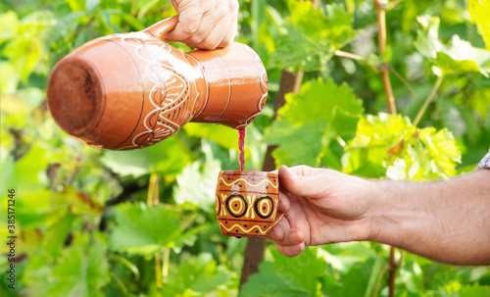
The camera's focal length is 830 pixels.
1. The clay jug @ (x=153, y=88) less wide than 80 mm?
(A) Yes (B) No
B
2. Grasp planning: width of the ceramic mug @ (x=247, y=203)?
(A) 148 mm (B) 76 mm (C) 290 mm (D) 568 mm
B
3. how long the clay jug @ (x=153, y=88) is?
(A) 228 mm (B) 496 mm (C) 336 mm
A
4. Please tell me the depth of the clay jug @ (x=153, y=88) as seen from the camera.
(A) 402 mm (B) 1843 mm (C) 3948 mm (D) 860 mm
D
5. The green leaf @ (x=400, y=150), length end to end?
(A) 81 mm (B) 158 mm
B
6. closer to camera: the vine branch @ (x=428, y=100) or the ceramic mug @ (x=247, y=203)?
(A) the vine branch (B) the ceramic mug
B
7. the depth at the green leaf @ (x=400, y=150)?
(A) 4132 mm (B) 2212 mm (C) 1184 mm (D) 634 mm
C
